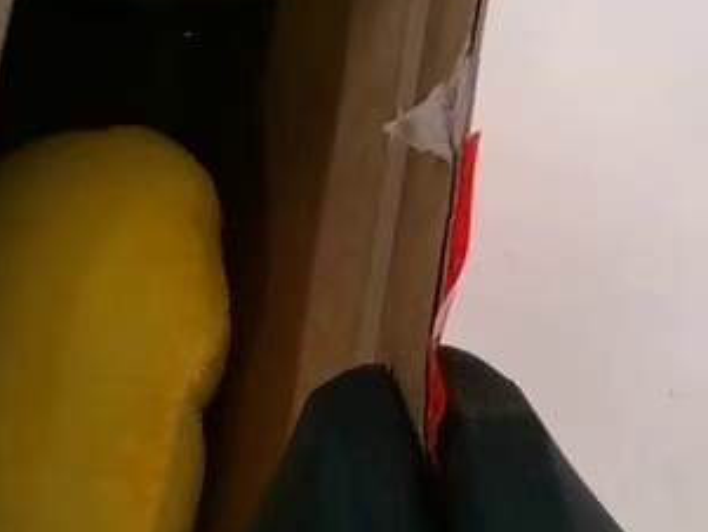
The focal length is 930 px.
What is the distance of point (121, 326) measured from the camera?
0.123 meters

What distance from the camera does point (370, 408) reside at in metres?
0.076

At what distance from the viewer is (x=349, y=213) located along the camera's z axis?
5.03 inches

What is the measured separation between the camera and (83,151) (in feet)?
0.460

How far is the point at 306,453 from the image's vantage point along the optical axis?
0.231 feet

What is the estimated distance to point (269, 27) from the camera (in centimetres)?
17.7

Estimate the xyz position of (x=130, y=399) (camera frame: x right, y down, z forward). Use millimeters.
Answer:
(-29, 18, 122)

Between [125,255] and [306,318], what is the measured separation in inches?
1.04

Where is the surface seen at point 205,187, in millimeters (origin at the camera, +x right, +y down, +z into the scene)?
(-23, -12, 148)

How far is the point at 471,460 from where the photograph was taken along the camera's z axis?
0.068 meters

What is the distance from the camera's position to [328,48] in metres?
0.153

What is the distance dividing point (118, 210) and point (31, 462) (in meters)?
0.037

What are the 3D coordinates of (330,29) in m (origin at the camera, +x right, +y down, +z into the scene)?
(-0.004, -0.039, 0.155)

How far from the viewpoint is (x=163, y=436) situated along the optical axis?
0.403 feet
